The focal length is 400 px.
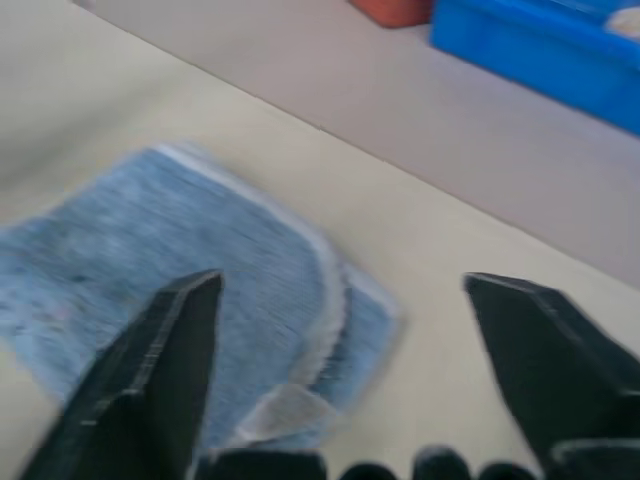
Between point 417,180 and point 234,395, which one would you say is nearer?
point 234,395

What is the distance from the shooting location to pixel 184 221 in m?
0.21

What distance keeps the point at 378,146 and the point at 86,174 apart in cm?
18.4

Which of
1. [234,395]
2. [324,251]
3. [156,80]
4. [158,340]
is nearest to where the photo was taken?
[158,340]

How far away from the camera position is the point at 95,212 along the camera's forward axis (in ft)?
0.67

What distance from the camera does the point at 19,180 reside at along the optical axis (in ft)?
0.70

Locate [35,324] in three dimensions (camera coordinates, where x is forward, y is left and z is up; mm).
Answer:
(167, 119, -36)

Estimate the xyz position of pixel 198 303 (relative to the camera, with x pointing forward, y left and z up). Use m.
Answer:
(0.085, 0.025, -0.014)

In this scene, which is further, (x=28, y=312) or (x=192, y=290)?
(x=28, y=312)

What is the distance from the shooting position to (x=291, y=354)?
0.17 metres

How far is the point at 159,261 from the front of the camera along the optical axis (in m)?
0.19

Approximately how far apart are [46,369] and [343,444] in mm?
123

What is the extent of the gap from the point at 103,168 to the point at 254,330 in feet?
0.44

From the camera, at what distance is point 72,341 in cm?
16.4

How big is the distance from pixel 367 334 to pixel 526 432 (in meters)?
0.11

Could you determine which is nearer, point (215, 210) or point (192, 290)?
point (192, 290)

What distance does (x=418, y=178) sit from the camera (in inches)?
10.35

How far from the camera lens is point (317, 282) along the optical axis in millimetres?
195

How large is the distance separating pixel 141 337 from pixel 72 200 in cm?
17.5

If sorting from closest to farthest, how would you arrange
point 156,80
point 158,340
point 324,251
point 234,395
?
1. point 158,340
2. point 234,395
3. point 324,251
4. point 156,80

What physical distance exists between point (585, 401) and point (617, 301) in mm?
198

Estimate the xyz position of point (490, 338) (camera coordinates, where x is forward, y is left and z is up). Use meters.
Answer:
(0.092, -0.041, -0.023)

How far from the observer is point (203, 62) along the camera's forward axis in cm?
31.6
